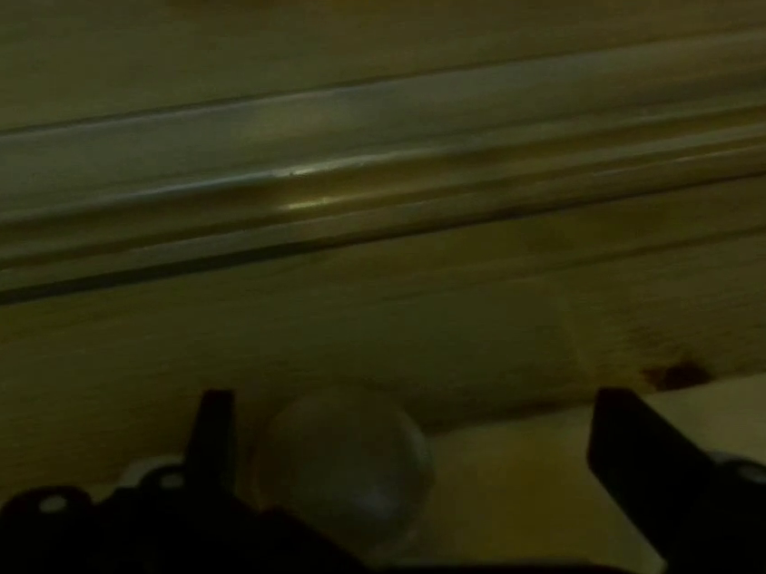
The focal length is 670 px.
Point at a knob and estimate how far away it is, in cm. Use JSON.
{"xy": [344, 463], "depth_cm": 16.1}
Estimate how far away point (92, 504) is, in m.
0.11
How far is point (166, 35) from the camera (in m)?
0.24
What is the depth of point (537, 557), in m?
0.17
